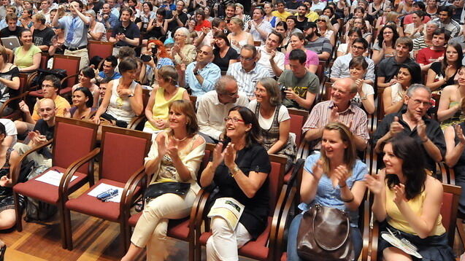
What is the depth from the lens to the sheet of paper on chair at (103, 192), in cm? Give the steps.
Edge pixels: (87, 192), (120, 200)
True size parallel to the image plane ≈ 24.3 cm
Apparent size = √((120 − 87)² + (200 − 192)²) = 34 px
Focal length ≈ 470 px
Depth = focal length × true size / apparent size = 470 × 24.3 / 34 = 335.9 cm
